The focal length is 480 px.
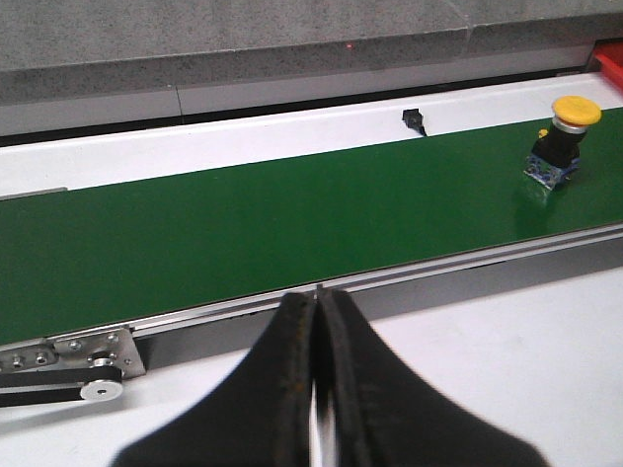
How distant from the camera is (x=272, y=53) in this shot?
565 millimetres

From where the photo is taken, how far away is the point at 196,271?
37.2 cm

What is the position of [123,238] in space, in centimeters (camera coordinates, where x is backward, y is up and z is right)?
(-39.3, -0.4, -15.1)

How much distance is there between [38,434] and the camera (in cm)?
35.9

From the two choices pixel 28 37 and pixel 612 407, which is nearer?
pixel 612 407

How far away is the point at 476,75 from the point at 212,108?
369 mm

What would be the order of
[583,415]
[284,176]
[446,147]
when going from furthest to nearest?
1. [446,147]
2. [284,176]
3. [583,415]

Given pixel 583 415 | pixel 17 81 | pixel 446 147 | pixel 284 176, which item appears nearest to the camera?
pixel 583 415

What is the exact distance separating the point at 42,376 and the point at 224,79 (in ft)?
1.25

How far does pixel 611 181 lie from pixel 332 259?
273mm

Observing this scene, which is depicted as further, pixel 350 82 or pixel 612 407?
pixel 350 82

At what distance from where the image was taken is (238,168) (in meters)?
0.45

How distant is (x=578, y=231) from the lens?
40.2 cm

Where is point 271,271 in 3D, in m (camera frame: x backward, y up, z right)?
(-0.372, -0.029, -0.031)

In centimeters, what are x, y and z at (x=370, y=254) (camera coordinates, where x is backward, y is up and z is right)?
(-38.4, -1.6, 4.7)

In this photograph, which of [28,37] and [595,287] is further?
[28,37]

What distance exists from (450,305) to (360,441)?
394 mm

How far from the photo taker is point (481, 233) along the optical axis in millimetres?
399

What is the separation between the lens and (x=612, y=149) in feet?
1.55

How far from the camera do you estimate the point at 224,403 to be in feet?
0.23

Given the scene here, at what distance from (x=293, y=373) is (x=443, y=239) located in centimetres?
33.2

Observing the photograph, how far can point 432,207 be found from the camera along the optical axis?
1.374ft

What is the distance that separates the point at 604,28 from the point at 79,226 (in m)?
0.69
